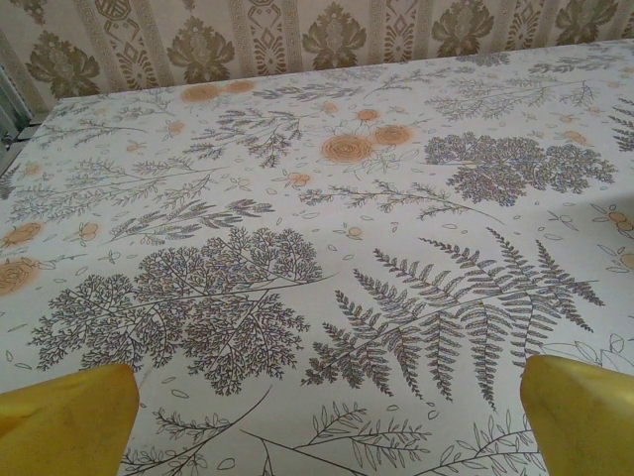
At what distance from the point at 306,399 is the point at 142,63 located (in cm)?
39.1

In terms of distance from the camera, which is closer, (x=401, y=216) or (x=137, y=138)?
(x=401, y=216)

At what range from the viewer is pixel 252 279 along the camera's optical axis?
22.0 centimetres

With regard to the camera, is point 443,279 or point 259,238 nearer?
point 443,279

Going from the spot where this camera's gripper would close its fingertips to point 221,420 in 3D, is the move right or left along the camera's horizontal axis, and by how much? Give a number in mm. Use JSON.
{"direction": "left", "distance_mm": 45}

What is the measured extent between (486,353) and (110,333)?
189 millimetres

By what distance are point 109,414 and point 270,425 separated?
0.093 m

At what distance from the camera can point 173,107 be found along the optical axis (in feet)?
1.222

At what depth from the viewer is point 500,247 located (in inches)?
8.93

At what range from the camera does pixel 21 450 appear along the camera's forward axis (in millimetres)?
62

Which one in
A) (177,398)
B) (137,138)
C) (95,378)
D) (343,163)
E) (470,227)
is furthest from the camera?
(137,138)

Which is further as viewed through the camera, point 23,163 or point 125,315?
point 23,163

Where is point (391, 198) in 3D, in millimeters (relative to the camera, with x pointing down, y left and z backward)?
(-27, -48, -262)

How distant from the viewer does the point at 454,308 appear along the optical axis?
7.85 inches

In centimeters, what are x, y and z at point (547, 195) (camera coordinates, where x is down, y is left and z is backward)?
(-2.9, -15.2, -25.6)

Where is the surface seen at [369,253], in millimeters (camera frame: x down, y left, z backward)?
(9, -29, -229)

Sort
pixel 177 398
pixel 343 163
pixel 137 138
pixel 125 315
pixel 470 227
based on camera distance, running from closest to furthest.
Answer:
pixel 177 398 < pixel 125 315 < pixel 470 227 < pixel 343 163 < pixel 137 138

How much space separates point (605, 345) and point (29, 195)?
379 mm

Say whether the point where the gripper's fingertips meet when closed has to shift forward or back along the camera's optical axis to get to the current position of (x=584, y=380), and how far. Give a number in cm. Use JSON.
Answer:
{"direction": "back", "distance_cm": 1.8}

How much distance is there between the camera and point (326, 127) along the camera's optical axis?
332 mm

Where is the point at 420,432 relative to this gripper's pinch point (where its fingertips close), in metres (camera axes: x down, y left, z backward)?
(0.046, -0.040, -0.065)

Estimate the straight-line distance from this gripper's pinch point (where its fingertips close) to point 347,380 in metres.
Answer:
0.088

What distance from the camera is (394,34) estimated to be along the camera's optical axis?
1.364 ft

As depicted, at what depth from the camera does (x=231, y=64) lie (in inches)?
16.43

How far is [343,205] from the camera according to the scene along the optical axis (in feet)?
0.852

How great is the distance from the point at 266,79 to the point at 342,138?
0.142m

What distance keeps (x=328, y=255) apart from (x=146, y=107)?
0.881ft
